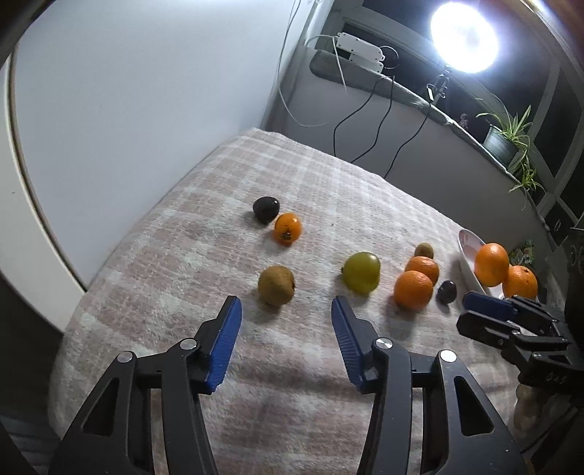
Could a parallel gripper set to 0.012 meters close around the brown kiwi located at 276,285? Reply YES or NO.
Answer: NO
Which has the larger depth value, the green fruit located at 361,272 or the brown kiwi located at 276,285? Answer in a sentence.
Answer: Of the green fruit located at 361,272 and the brown kiwi located at 276,285, the camera is farther from the green fruit.
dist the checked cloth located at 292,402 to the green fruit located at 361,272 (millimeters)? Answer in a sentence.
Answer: distance from the checked cloth located at 292,402 to the green fruit located at 361,272 is roughly 109 millimeters
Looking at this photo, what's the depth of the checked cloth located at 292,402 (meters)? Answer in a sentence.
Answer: The checked cloth located at 292,402 lies at roughly 0.106 meters from the camera.
